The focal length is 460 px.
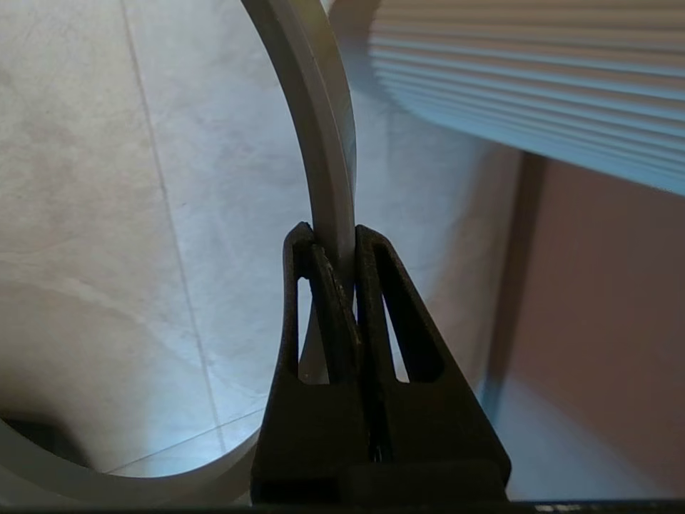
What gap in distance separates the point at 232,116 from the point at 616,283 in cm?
58.3

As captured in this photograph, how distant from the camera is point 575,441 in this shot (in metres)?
0.82

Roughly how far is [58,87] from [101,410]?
0.40 m

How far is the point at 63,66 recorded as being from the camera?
395mm

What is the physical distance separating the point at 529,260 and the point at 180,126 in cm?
61.7

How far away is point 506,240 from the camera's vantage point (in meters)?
0.83

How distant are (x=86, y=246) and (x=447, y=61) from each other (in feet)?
1.31

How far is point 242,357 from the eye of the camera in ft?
2.10

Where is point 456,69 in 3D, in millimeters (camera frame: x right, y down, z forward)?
(89, -149, 371)

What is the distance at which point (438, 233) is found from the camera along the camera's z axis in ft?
2.42

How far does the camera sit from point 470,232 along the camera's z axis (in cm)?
77.9

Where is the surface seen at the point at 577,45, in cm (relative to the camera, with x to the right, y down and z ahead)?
(14.0, -12.7, 28.4)

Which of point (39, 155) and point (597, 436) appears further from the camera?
point (597, 436)

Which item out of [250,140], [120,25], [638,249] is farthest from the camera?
[638,249]

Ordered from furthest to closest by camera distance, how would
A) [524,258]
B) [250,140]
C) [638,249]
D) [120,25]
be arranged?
[524,258] → [638,249] → [250,140] → [120,25]

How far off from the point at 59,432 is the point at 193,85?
452 mm

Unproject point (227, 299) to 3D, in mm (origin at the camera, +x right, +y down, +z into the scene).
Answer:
(-152, 56, 589)

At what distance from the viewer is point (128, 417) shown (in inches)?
23.14

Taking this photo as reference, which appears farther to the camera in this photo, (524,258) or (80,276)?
(524,258)

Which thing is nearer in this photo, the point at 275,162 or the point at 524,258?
the point at 275,162

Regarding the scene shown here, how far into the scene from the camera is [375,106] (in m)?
0.58

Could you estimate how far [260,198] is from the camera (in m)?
0.55

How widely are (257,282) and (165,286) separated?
0.389ft
